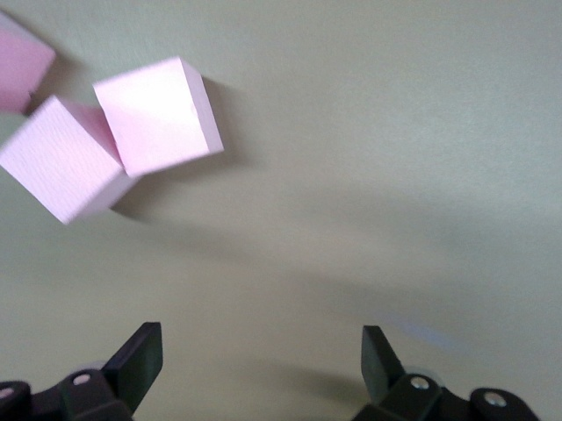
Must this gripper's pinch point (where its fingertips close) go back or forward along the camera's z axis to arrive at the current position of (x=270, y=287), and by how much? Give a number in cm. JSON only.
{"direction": "forward", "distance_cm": 14.8}

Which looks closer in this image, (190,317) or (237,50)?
(237,50)

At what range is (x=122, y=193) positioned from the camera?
0.287 meters

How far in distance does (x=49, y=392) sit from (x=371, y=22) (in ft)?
0.974

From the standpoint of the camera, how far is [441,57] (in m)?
0.270

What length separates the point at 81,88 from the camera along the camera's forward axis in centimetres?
27.4

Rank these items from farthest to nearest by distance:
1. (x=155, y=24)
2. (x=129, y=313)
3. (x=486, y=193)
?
(x=129, y=313), (x=486, y=193), (x=155, y=24)

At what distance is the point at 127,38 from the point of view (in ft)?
0.873

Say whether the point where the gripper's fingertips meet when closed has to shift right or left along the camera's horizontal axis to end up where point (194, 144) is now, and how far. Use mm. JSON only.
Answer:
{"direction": "left", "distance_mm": 49}

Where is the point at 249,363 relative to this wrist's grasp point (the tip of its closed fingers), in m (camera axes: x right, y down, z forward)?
(-0.023, 0.083, 0.165)

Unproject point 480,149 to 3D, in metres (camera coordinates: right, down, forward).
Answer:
(0.167, -0.055, 0.286)

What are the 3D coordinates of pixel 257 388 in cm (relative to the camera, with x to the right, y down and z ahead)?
(-2.6, 17.4, 33.6)

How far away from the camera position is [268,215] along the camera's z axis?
0.977 ft

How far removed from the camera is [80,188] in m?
0.228

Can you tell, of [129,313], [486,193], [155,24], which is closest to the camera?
[155,24]

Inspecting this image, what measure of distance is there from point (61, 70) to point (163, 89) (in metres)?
0.119

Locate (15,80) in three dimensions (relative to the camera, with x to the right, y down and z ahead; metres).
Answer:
(-0.200, -0.100, 0.252)

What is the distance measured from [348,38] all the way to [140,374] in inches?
10.45

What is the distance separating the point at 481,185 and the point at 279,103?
0.616ft

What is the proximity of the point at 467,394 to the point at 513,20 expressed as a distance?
0.342 metres

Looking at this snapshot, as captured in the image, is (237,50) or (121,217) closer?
(237,50)

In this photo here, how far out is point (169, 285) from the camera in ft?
1.021

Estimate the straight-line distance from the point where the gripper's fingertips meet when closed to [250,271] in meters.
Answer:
0.146

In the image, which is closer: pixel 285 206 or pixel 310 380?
pixel 285 206

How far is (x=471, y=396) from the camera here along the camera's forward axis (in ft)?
0.321

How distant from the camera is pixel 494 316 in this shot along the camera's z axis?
32.0 cm

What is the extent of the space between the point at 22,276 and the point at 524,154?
45.8 cm
